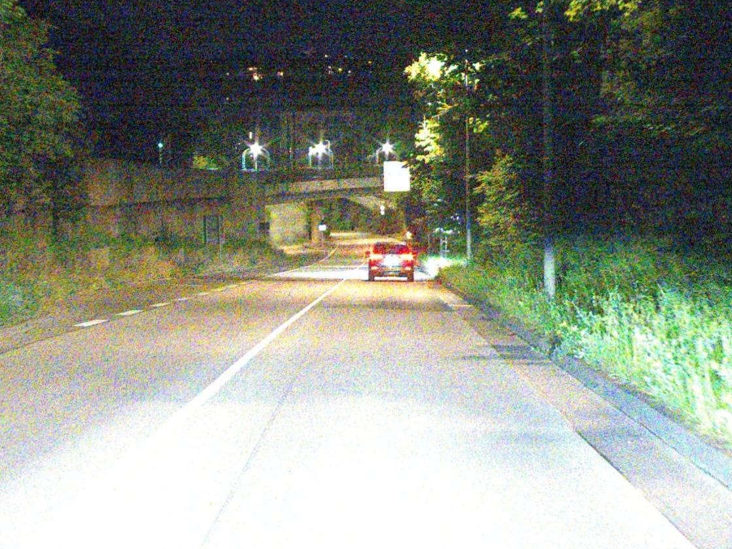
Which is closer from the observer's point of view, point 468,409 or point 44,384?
point 468,409

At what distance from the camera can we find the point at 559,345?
29753 mm

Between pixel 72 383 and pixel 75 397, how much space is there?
2.17 metres

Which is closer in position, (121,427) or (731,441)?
(731,441)

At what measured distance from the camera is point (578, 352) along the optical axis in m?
25.8

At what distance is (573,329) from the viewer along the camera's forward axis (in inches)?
1203

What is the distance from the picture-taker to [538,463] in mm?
15210

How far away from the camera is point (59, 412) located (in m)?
19.2

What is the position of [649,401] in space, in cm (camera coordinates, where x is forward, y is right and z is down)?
(1885, 239, 106)

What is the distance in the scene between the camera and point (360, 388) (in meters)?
22.4

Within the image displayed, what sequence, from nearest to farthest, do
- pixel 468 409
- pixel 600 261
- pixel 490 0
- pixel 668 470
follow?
pixel 668 470, pixel 468 409, pixel 600 261, pixel 490 0

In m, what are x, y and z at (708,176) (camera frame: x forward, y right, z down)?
(29.51, 4.52, -1.28)

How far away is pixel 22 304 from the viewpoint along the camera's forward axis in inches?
1320

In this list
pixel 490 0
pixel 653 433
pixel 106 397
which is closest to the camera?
pixel 653 433

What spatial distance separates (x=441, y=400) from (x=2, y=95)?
2195 centimetres

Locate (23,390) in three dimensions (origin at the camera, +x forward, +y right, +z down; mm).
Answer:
(22017, -3345, 1131)

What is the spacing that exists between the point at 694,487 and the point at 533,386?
928 centimetres

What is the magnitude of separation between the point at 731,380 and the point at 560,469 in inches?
113

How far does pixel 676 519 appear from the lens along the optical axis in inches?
481

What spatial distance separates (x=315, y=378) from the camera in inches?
955

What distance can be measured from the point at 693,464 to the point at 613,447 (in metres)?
1.24

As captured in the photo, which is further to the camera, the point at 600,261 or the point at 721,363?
the point at 600,261

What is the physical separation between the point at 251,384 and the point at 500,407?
3.88 meters
